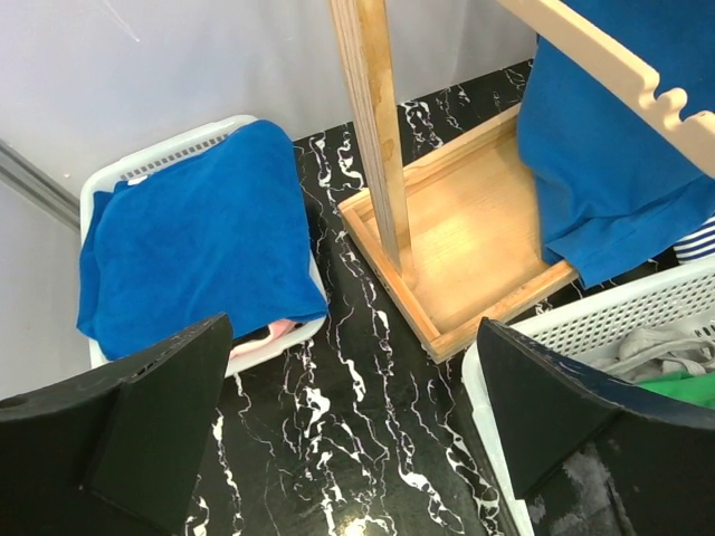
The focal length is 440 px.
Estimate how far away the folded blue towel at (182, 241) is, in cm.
54.1
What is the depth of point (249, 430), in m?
0.518
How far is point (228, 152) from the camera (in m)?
0.550
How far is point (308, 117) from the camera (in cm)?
67.6
